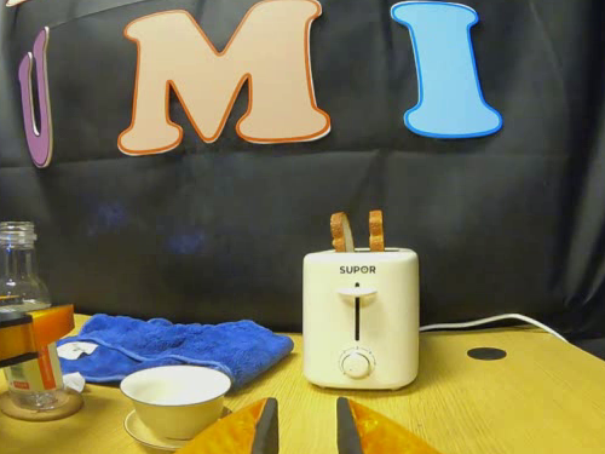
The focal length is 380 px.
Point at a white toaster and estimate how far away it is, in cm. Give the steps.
Position in the image: (356, 283)
Edges: (303, 319), (418, 319)
Apparent size = 418 - 303 = 115 px
Physical size ≈ 12.3 cm
Distance from the camera = focal length * physical size / apparent size = 380 * 12.3 / 115 = 40.6 cm
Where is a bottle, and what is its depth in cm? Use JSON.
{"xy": [17, 293], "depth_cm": 27.1}
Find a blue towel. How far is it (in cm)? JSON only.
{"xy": [232, 348], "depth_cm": 43.6}
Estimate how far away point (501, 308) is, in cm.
58.8
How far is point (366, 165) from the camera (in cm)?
60.4
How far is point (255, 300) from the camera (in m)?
0.661
